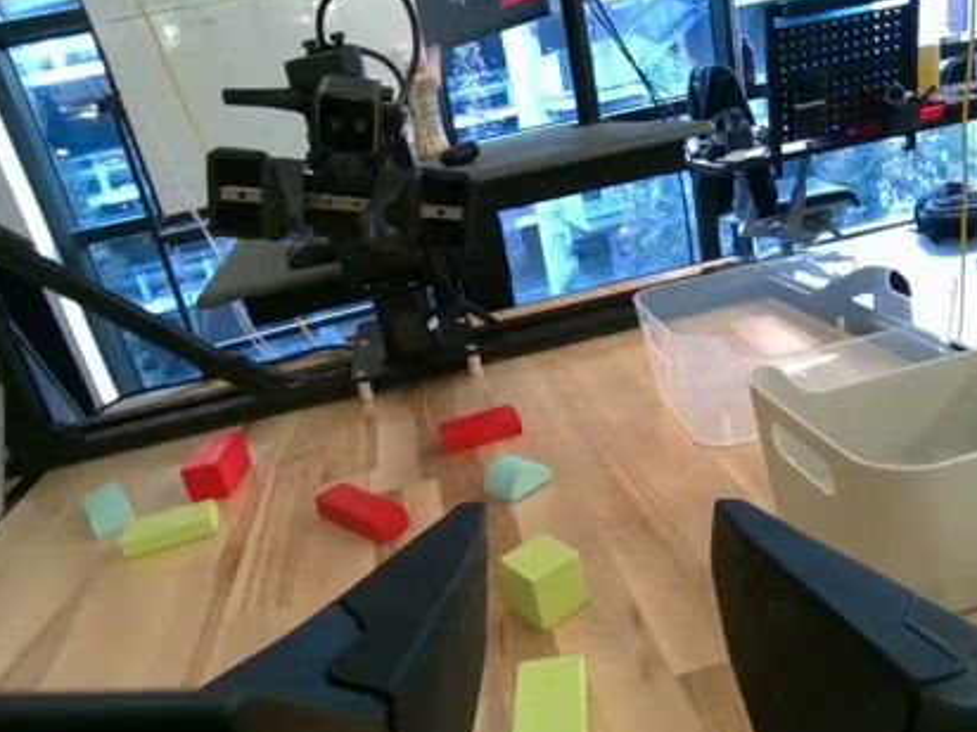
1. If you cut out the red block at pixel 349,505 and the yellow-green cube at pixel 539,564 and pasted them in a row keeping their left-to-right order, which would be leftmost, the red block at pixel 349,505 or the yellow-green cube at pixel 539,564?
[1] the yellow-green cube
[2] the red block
2
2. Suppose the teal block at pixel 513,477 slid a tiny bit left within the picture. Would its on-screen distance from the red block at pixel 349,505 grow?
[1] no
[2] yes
1
